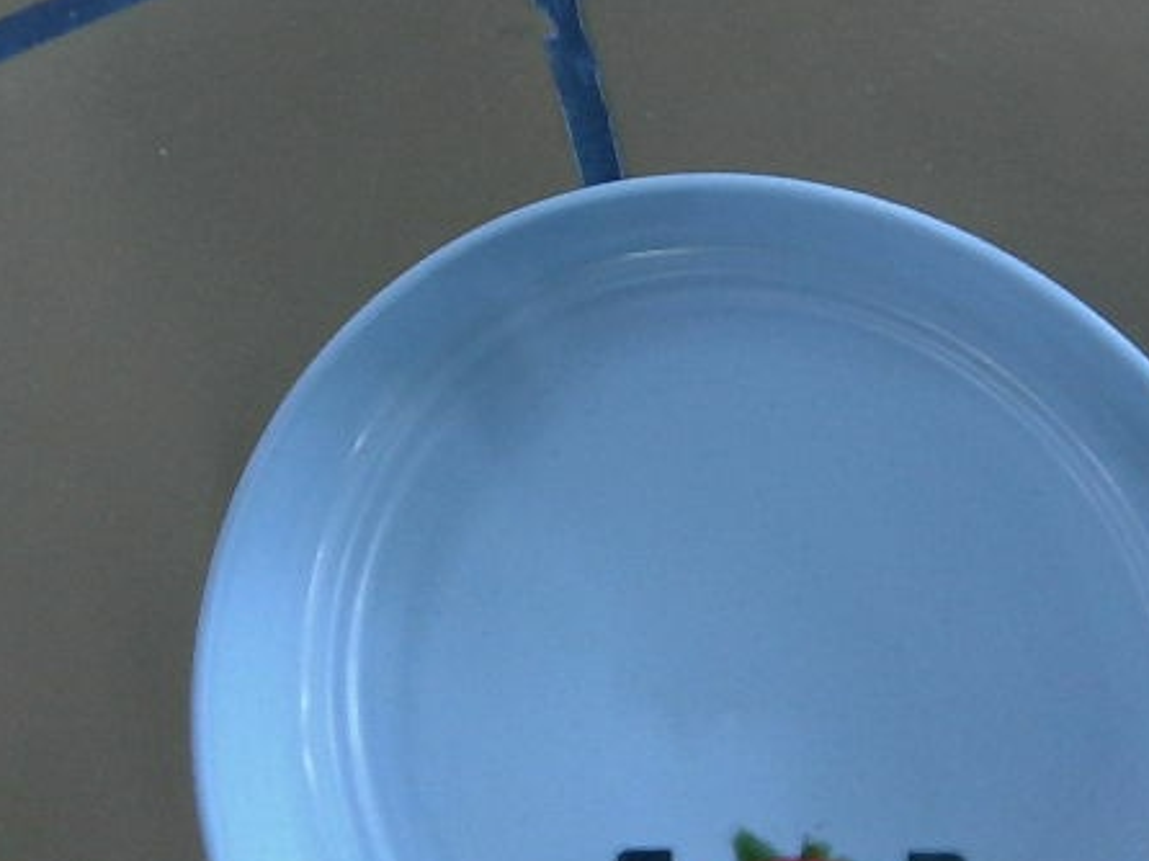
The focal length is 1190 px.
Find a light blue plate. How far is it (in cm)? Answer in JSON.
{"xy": [714, 501], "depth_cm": 22.5}
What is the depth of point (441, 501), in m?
0.239
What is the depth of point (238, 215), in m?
0.262
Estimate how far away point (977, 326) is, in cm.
20.4
